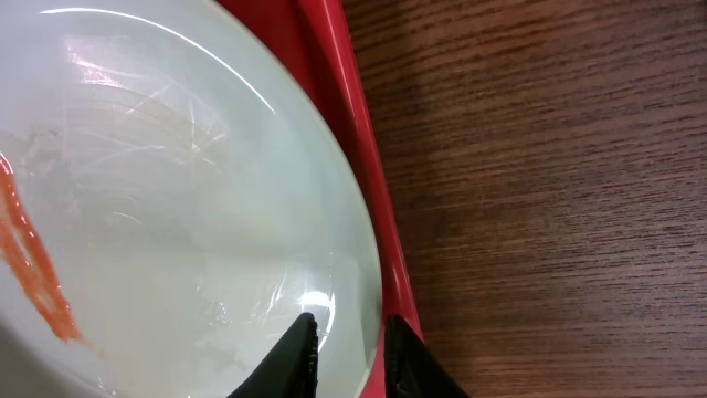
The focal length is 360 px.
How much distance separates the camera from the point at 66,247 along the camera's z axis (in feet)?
0.427

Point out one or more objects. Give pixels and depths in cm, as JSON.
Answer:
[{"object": "plate", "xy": [166, 199], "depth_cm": 11.7}]

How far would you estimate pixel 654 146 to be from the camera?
0.093 metres

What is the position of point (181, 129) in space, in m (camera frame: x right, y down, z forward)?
(-0.051, -0.020, 0.107)

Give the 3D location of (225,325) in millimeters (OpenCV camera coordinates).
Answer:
(-45, 46, 130)

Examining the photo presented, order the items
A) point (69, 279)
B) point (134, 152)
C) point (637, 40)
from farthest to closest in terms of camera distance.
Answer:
point (69, 279) > point (134, 152) > point (637, 40)

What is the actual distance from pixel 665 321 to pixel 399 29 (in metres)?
0.118

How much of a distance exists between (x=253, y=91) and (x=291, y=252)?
50mm

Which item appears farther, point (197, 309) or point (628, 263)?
point (197, 309)

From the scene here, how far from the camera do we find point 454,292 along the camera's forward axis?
0.117 metres

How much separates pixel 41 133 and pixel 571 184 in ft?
0.538

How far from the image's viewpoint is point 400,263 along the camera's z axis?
0.113m

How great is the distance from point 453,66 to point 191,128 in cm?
7.7

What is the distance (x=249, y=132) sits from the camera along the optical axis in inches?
4.09

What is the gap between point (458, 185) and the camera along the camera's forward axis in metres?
0.104

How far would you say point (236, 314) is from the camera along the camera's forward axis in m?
0.127

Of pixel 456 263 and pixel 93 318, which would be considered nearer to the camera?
pixel 456 263

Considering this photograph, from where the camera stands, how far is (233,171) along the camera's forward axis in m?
0.109
